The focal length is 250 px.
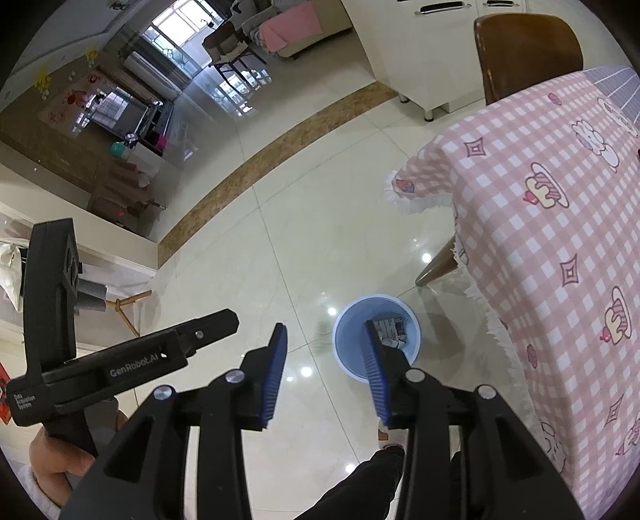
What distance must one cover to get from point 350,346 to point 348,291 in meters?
0.270

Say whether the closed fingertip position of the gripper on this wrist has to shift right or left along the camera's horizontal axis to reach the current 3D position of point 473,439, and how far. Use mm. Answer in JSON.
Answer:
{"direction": "right", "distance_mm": 45}

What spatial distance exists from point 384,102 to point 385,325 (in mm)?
1258

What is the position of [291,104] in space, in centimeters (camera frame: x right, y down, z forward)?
(-23.7, -123.8, 156.0)

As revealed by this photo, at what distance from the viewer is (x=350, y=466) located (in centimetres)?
75.0

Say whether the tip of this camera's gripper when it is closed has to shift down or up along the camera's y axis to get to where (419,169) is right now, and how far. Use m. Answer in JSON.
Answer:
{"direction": "up", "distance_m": 0.161}

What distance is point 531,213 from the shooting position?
15.3 centimetres

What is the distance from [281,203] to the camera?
4.105 ft

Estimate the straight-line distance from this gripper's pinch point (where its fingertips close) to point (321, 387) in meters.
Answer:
0.888

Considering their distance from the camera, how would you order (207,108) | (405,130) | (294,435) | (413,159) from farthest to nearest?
(207,108) → (405,130) → (294,435) → (413,159)

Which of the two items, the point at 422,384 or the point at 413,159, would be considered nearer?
the point at 422,384

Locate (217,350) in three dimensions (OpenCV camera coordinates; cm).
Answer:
(-55.5, 43.7, 116.3)

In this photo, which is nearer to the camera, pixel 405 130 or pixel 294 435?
pixel 294 435

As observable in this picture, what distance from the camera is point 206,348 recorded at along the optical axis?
1.201 m

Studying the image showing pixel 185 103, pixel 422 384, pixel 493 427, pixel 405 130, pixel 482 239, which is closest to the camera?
pixel 493 427

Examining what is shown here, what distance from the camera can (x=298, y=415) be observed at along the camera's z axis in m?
0.901

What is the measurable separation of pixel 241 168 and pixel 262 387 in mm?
1701

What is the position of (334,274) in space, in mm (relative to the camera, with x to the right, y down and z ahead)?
(45, 28, 1015)

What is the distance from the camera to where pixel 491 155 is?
17.9 cm

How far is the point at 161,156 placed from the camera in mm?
2516

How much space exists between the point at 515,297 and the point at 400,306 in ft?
1.556

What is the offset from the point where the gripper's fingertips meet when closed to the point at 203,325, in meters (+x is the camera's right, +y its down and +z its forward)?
(-0.078, 0.001, 0.014)

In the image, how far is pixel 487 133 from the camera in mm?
184

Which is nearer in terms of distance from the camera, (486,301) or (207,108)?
(486,301)

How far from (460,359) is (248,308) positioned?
3.129 ft

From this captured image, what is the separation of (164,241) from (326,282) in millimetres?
1519

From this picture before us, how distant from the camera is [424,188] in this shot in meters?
0.324
